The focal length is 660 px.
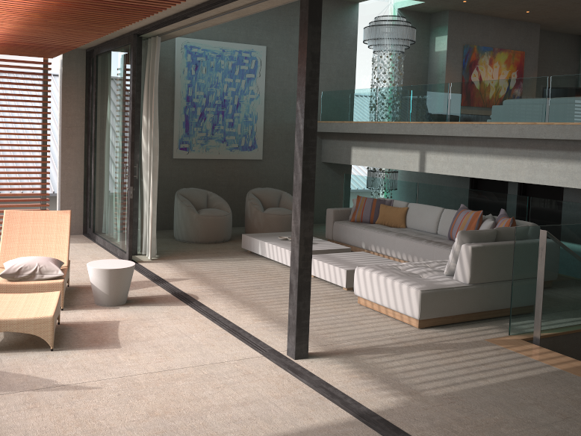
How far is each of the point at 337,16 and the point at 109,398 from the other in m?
9.77

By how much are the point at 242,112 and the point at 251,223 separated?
2.22 metres

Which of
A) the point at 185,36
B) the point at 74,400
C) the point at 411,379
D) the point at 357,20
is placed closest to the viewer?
the point at 74,400

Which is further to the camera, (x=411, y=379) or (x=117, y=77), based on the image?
(x=117, y=77)

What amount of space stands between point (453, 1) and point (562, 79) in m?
4.93

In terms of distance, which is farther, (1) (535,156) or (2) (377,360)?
(1) (535,156)

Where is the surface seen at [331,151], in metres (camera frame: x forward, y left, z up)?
(12.37, -0.77, 1.24)

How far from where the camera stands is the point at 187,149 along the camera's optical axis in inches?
442

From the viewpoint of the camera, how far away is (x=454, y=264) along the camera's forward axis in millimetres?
6557

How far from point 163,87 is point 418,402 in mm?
7834

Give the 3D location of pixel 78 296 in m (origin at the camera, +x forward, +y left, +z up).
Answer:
(6.77, 2.19, -0.81)

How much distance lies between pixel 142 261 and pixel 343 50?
6287mm

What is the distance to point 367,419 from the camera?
4172 mm

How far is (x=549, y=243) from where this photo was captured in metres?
6.21

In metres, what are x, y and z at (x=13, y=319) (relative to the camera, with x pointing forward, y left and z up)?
(5.00, 2.11, -0.77)

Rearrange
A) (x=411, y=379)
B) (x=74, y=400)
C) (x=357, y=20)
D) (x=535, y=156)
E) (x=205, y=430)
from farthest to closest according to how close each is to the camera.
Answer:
(x=357, y=20), (x=535, y=156), (x=411, y=379), (x=74, y=400), (x=205, y=430)

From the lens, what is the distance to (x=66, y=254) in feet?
22.6

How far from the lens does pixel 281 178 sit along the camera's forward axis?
40.3 ft

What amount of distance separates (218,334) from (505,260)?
2.88 m

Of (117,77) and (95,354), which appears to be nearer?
(95,354)

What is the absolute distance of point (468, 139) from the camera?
9.43 metres

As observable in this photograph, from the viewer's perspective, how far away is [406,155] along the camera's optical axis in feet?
34.7

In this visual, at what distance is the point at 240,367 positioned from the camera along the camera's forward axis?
5.00 m
